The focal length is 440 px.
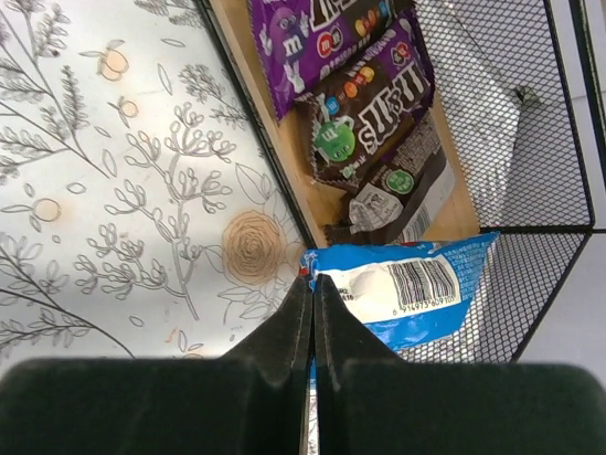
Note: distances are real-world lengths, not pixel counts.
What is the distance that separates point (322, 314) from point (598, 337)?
34.9cm

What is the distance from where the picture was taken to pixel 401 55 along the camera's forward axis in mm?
248

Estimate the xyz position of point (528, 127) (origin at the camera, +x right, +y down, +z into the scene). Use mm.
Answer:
(232, -103, 436)

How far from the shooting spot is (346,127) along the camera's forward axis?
0.739ft

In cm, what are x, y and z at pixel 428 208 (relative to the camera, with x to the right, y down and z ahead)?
(7.9, -1.2, 27.1)

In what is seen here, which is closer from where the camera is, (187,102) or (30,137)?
(30,137)

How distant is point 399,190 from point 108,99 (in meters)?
0.158

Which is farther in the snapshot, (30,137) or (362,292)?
(30,137)

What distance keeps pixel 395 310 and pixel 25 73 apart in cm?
16.4

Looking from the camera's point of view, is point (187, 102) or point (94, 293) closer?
point (94, 293)

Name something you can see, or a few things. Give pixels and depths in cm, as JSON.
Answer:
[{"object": "purple packet", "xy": [318, 25], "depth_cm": 21.1}]

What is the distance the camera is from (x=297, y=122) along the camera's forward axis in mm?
223

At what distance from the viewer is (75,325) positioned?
6.99 inches

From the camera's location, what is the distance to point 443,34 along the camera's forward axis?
13.62 inches

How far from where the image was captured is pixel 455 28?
0.360 metres

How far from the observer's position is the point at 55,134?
17.4cm

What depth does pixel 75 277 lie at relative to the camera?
0.178m

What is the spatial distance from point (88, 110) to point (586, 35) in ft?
0.584
